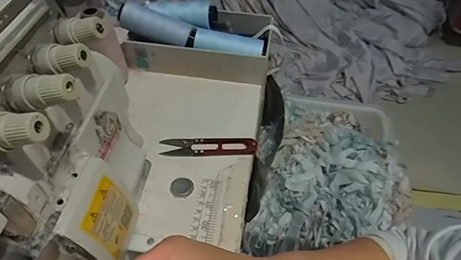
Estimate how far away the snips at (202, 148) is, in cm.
44.1
